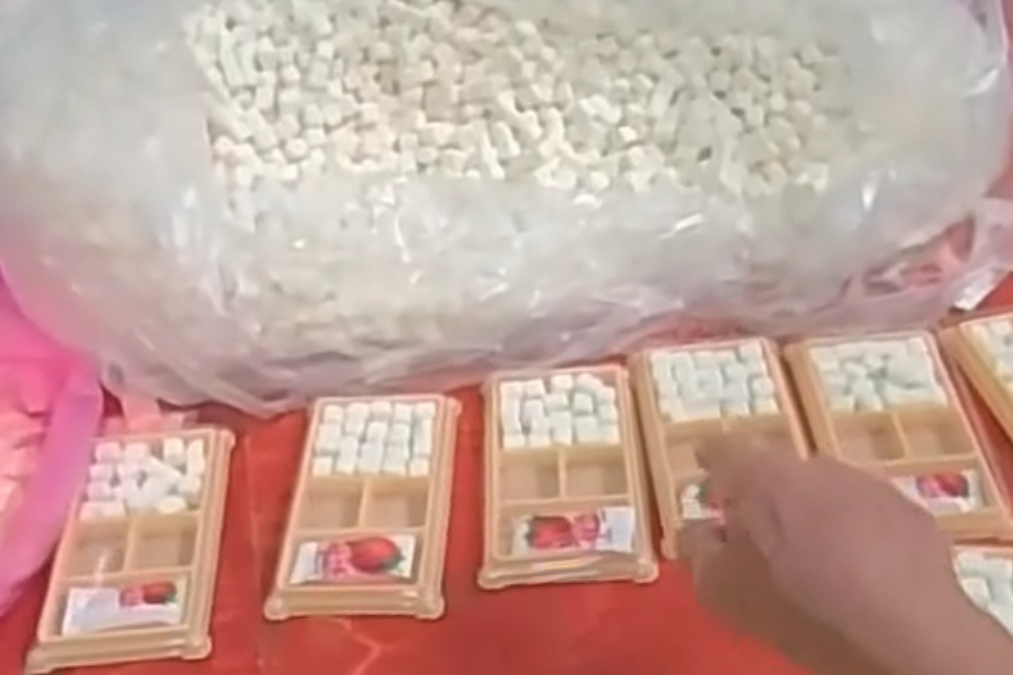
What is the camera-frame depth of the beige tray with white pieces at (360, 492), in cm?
62.9
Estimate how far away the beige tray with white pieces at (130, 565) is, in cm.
62.2
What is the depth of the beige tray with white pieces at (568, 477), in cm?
62.7
